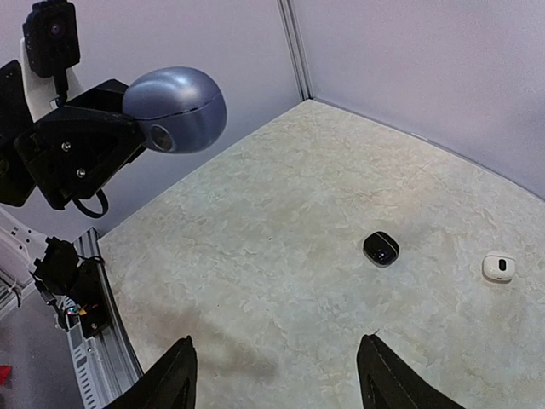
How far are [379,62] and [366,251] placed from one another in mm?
431

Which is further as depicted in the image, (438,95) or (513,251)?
(438,95)

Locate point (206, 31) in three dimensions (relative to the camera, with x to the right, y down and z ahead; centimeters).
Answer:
(-16.2, -41.5, 60.4)

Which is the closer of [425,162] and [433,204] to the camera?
[433,204]

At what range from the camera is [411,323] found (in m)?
0.34

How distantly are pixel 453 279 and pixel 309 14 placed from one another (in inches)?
26.79

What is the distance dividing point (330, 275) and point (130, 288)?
368 millimetres

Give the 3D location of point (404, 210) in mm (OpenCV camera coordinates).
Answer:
(227, 11, 468)

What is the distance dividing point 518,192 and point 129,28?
0.86 metres

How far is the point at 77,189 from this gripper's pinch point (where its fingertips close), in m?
0.17

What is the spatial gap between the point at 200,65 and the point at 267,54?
0.659ft

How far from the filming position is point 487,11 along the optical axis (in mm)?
309

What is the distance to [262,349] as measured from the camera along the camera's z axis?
0.37 metres

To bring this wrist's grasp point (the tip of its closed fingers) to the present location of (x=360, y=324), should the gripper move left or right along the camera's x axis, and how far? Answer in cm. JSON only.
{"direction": "right", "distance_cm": 11.6}

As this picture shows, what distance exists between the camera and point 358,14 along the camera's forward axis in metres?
0.53

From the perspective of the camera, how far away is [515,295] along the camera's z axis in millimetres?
305

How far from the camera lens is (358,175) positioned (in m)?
0.55

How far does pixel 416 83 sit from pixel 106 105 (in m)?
0.58

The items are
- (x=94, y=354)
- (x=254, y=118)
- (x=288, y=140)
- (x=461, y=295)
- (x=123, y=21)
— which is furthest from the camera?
(x=254, y=118)

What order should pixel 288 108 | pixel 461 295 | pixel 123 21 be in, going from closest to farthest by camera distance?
pixel 461 295 → pixel 123 21 → pixel 288 108

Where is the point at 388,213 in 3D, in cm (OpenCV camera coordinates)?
(19.7, 1.7, 47.2)

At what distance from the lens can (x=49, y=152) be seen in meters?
0.16

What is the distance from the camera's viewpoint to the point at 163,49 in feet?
1.86

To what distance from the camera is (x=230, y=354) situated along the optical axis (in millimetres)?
369

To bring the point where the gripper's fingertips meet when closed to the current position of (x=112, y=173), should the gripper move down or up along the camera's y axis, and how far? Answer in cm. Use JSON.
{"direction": "up", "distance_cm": 7.1}

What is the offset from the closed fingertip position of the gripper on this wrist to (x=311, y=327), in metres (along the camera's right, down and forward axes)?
(0.050, 0.117, 0.279)

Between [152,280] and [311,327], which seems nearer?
[311,327]
